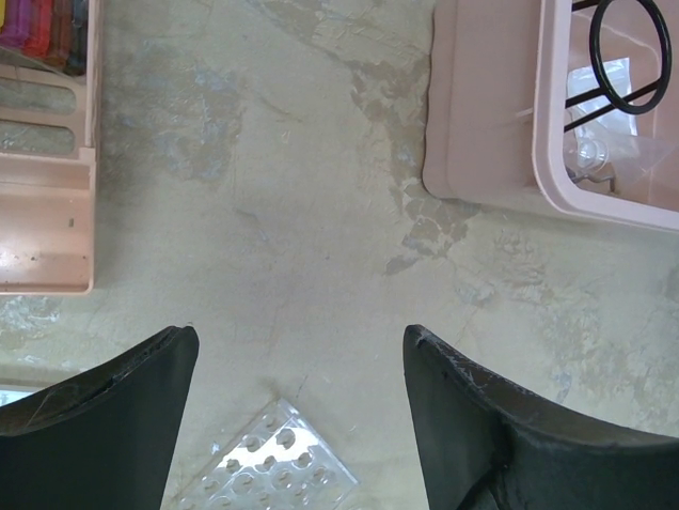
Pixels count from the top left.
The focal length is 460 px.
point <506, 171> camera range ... 28.5cm.
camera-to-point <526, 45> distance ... 27.2cm.
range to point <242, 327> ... 31.8cm.
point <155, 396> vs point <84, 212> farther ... Point <84, 212>.
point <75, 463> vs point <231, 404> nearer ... Point <75, 463>.
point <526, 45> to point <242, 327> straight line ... 25.2cm.
